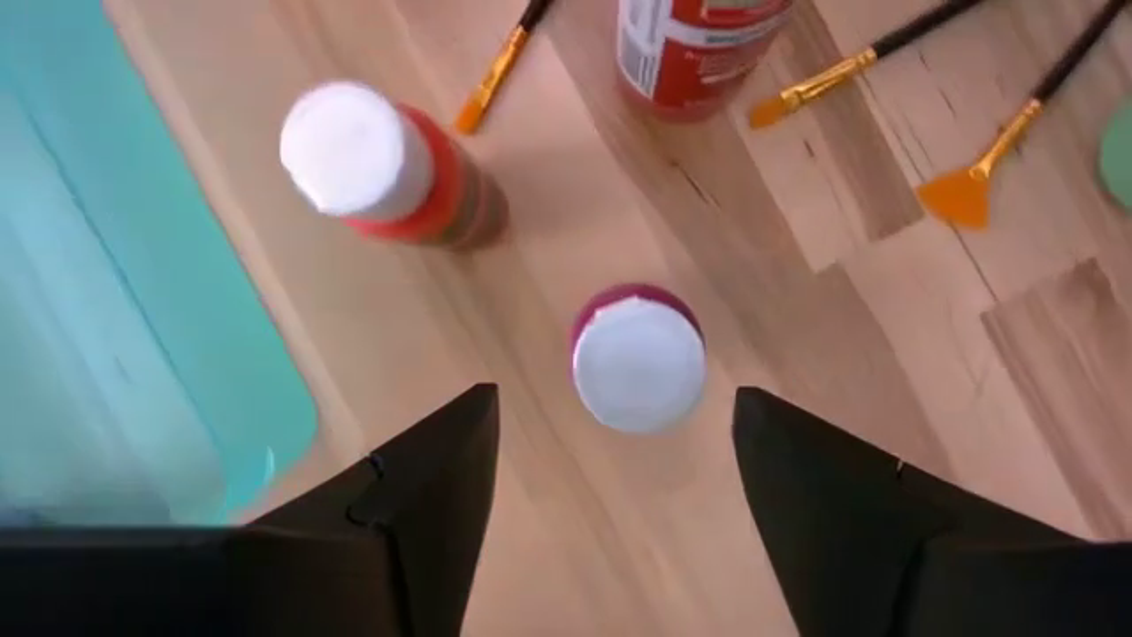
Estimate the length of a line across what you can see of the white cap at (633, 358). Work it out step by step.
Real span ~ 2.7 cm
Edge pixels: (572, 358), (704, 358)
Apparent span = 704 - 572 = 132 px
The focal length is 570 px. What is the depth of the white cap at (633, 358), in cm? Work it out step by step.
Depth = focal length * real span / apparent span = 570 * 2.7 / 132 = 11.7 cm
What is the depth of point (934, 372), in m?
0.206
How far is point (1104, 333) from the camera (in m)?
0.201
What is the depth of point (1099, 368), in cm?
20.2
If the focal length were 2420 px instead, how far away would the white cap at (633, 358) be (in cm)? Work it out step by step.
Depth = focal length * real span / apparent span = 2420 * 2.7 / 132 = 49.5 cm
